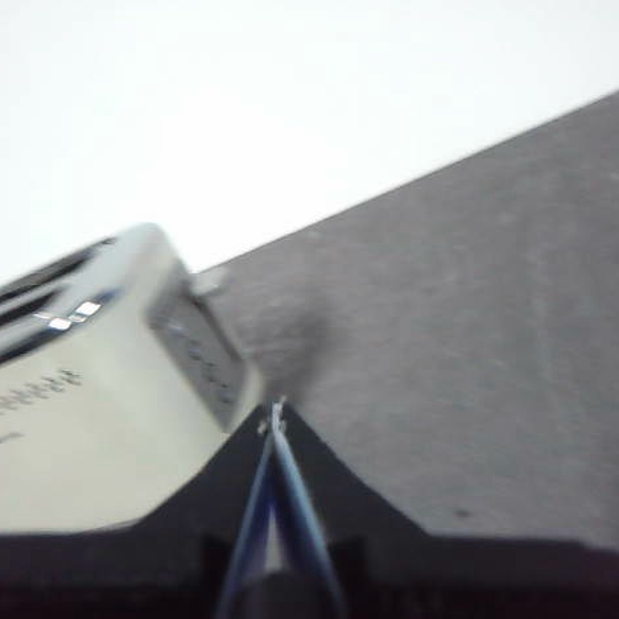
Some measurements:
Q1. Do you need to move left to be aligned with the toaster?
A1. Yes

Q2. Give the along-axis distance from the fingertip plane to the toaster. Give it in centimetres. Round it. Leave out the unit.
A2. 22

